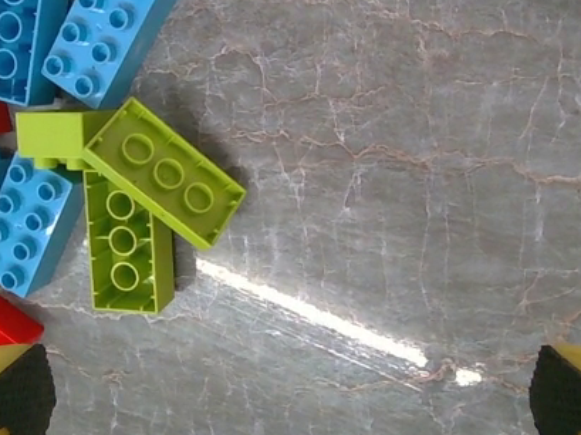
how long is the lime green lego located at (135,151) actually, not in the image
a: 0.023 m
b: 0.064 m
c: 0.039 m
b: 0.064 m

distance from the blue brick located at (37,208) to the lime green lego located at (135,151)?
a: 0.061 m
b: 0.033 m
a: 0.061 m

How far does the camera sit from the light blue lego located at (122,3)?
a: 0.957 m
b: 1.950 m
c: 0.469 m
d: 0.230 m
d: 0.230 m

